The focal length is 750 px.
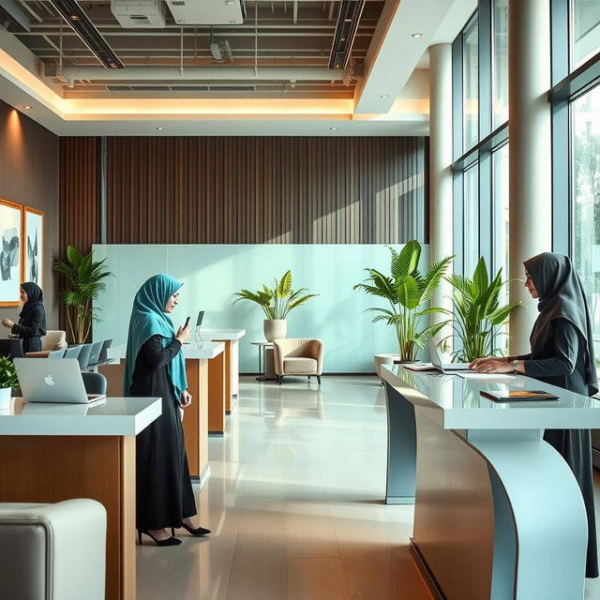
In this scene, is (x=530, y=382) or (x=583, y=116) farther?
(x=583, y=116)

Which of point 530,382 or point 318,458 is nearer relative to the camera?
point 530,382

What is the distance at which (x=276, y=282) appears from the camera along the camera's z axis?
45.7ft

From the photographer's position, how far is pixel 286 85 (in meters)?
12.3

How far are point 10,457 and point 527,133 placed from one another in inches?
233

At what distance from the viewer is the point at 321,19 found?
9.97 meters

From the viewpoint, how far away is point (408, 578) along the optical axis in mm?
3898

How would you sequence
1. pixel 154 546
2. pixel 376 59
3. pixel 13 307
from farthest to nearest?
pixel 13 307 → pixel 376 59 → pixel 154 546

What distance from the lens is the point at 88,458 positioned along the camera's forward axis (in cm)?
299

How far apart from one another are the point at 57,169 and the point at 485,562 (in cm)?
1286

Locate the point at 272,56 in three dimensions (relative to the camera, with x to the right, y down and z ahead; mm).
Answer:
(-411, -3618, 11180)

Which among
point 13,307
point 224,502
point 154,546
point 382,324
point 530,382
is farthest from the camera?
point 382,324

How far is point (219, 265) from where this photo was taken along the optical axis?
14.1 meters

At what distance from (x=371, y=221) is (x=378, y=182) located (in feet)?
2.50

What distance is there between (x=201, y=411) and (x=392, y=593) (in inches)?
105

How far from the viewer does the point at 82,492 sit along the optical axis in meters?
2.99

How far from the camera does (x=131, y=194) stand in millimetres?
14219

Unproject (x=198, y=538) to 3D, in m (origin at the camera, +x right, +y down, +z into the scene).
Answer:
(-0.62, 1.45, 4.55)

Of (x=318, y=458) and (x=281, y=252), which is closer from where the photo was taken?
(x=318, y=458)

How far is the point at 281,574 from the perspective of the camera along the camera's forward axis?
13.1 feet

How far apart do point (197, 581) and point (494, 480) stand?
1.78m

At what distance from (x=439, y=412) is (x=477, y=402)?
171 mm

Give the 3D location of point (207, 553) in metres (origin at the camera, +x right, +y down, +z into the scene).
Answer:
(-0.53, 1.45, 4.29)
